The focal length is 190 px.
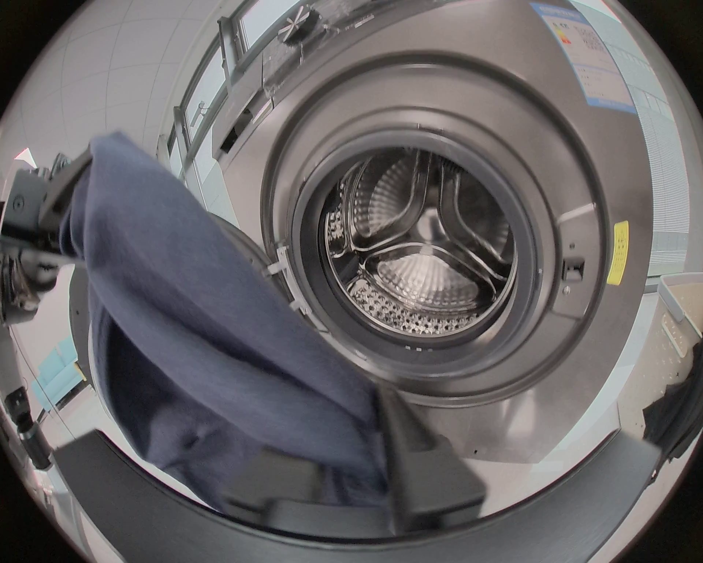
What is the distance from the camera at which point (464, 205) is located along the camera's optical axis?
14.36 inches

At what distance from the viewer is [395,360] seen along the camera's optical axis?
28.7 cm

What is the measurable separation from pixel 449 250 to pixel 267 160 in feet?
1.39

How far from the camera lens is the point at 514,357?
167 millimetres

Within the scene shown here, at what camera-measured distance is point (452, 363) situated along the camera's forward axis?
21.9cm

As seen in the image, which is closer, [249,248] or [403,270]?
[249,248]

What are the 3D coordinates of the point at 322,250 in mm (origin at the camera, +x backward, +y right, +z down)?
(-340, -53, -54)

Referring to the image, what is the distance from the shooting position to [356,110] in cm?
15.2

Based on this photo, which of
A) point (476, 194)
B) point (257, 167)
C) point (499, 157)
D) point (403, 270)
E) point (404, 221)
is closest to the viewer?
point (499, 157)

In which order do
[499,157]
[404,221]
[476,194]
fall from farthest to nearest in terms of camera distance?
[404,221] > [476,194] > [499,157]

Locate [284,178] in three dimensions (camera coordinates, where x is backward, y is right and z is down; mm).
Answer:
(-240, -95, -144)

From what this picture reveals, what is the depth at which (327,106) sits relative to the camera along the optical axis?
16.1 centimetres

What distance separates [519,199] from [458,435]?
393 millimetres

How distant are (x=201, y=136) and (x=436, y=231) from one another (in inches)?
103.62

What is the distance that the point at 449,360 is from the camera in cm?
22.8

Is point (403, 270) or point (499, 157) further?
point (403, 270)

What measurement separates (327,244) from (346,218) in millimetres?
237

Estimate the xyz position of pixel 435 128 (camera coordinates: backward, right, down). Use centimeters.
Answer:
(-12.7, 7.1, -13.0)

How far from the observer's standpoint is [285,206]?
265 millimetres

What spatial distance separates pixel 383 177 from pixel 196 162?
8.991ft

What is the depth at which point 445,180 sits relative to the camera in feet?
1.19

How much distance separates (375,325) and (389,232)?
0.27 meters

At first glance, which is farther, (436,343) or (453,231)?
(453,231)
